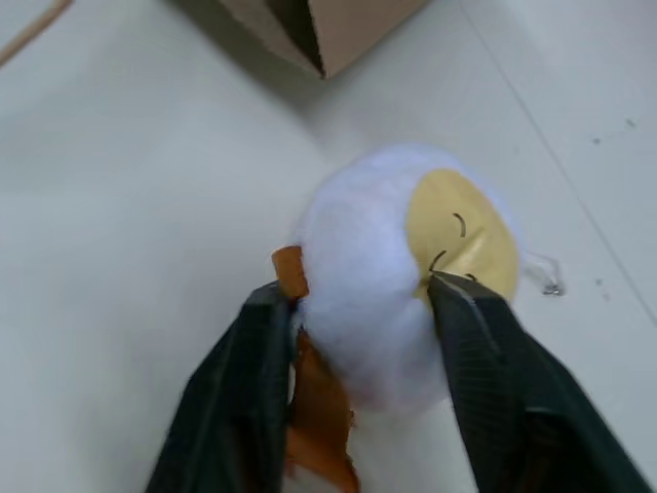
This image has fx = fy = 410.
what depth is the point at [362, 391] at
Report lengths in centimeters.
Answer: about 8.9 cm
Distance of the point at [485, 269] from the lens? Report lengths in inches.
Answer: about 4.3 in
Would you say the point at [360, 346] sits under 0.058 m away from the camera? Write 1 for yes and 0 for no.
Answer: 0
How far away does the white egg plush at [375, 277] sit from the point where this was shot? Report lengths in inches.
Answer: about 3.4 in
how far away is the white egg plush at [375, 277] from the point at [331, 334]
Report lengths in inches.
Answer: about 0.6 in
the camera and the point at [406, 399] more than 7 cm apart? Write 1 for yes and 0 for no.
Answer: 1
